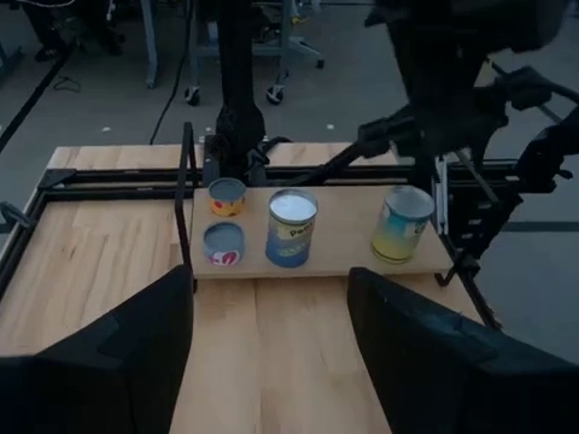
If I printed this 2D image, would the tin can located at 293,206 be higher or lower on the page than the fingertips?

Higher.

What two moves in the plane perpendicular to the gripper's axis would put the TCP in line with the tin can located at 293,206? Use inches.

Right by 2.2in, down by 4.3in.

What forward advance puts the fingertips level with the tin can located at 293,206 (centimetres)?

41.5cm.

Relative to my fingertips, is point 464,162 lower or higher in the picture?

Higher.

